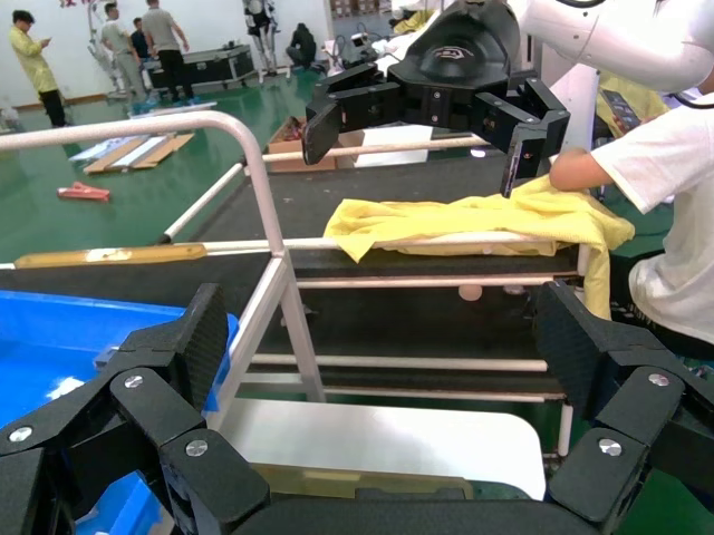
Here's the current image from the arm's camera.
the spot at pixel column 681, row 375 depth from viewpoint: 10.7 cm
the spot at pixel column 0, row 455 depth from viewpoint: 8.5 cm
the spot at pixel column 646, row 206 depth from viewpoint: 105.7 cm
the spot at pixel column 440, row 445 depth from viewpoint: 71.3 cm
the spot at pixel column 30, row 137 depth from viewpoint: 76.1 cm
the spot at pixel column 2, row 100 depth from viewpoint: 600.0 cm
